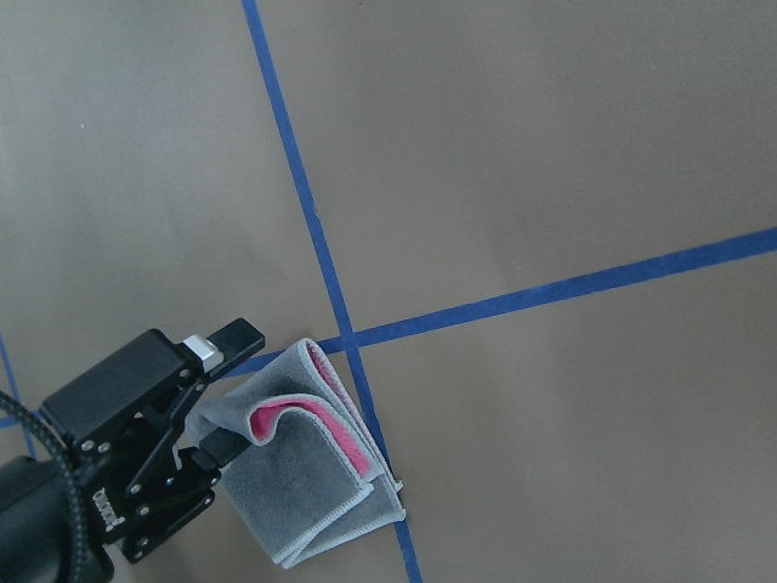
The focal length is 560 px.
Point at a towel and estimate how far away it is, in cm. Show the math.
Pixel: (313, 486)
Edges: (248, 381), (349, 539)
Size in the image = sqrt((349 - 248)^2 + (539 - 381)^2) = 188 px
True size ≈ 12.4 cm
Depth = focal length * true size / size in the image = 560 * 12.4 / 188 = 36.9 cm
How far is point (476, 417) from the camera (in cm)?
32.0
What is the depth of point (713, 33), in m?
0.247
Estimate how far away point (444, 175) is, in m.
0.312
